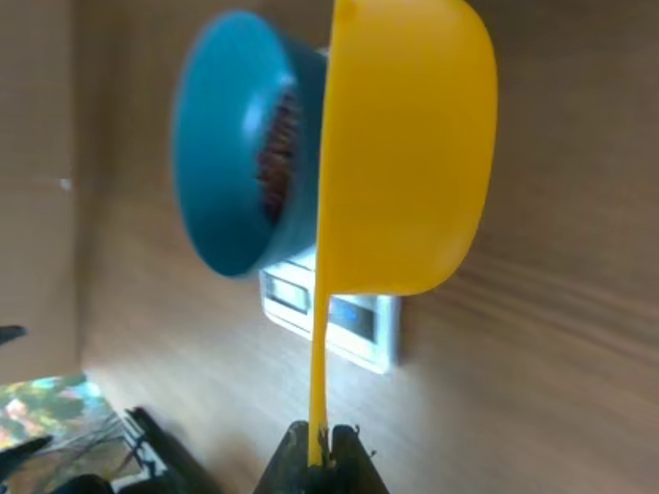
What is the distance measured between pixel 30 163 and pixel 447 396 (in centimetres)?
93.7

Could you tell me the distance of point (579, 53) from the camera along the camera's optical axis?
0.867 feet

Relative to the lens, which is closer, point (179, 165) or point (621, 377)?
point (621, 377)

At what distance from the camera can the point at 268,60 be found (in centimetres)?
36.5

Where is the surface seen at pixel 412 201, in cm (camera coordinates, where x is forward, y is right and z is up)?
(10.3, 1.7, 0.9)

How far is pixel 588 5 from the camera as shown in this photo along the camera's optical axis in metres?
0.260

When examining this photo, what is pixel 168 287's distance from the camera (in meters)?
0.682

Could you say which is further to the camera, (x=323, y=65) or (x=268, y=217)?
(x=268, y=217)

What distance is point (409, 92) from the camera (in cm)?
10.1

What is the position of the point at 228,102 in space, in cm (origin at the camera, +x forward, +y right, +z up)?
(39.4, -7.6, 11.0)

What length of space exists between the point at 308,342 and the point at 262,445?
14.7 centimetres

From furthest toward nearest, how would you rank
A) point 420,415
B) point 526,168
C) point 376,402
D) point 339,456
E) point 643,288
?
point 376,402
point 420,415
point 526,168
point 643,288
point 339,456

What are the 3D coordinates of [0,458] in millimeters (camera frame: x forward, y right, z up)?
(387, -253, -163)

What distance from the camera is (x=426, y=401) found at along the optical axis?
1.150ft

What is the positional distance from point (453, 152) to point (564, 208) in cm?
19.8

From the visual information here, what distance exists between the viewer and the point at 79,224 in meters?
1.005

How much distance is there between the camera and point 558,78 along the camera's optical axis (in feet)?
0.897

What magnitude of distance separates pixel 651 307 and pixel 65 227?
1042mm

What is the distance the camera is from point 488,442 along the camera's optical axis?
12.35 inches

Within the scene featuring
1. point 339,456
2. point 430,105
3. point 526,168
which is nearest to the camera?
point 339,456

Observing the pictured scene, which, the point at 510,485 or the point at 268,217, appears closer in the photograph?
the point at 510,485

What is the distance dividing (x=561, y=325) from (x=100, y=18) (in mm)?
859

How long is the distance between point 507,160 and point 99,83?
2.571 ft
